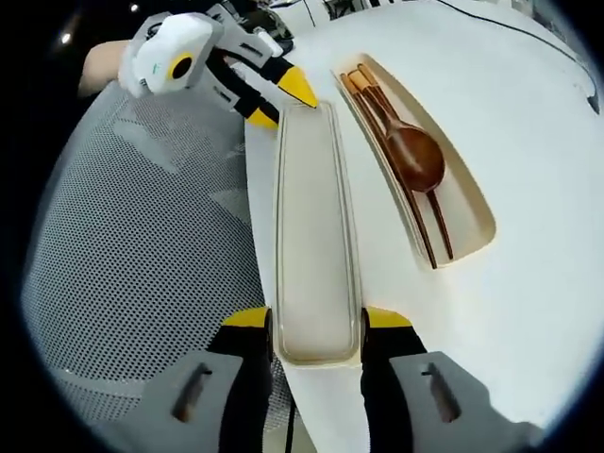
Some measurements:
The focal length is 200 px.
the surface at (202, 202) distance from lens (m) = 0.20
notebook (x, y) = not in the image
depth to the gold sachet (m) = no gold sachet in this image
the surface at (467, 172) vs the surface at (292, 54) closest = surface at (467, 172)
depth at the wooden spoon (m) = 0.11
